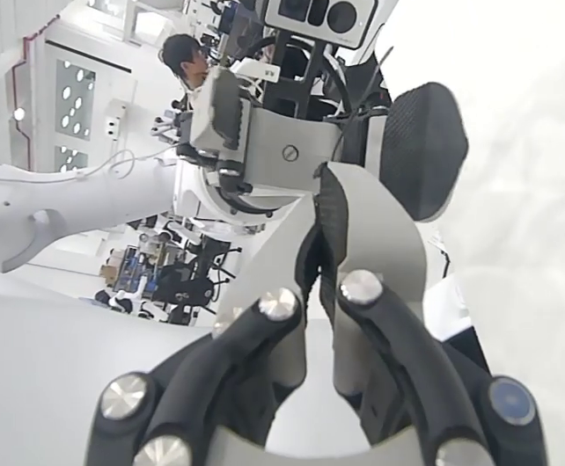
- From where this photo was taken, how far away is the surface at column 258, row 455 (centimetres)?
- I'd estimate 6.6 centimetres.
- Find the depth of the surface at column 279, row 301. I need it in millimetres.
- 87 millimetres or so.
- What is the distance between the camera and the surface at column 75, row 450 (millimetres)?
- Maybe 376 millimetres.
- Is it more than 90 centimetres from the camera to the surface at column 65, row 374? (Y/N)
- N
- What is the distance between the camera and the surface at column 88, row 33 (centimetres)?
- About 464.0 centimetres from the camera.
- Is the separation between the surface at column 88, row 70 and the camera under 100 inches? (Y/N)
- N
